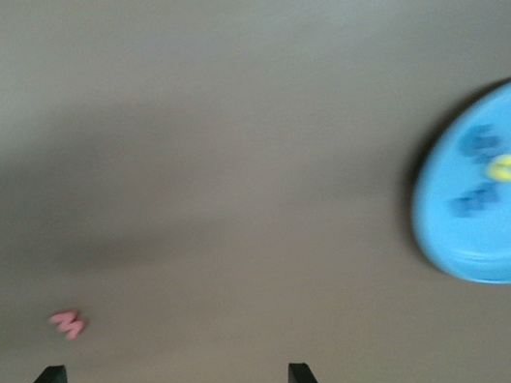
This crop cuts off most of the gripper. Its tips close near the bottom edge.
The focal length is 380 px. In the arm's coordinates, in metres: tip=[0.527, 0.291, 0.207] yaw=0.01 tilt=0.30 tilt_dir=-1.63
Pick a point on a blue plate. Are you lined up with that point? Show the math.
Blue plate: pixel (463, 189)
Going straight down, the gripper lands at: (193, 206)
Error right in the picture ≈ 0.254 m
Error up in the picture ≈ 0.015 m
Picture right, in the arm's axes = (cos(yaw), sin(yaw)) = (cos(0.01), sin(0.01)) = (1.000, 0.010)
Picture up, in the arm's axes = (-sin(yaw), cos(yaw)) = (-0.010, 1.000)
Move = error right × picture right + error up × picture up = 0.254 × (1.000, 0.010) + 0.015 × (-0.010, 1.000) = (0.254, 0.018) m
New position = tip + move = (0.527, 0.291) + (0.254, 0.018) = (0.781, 0.309) m
Distance to move = √(0.254² + 0.018²) = 0.255 m
Lined up (within 0.02 m)? 0.255 ≥ 0.02, so no
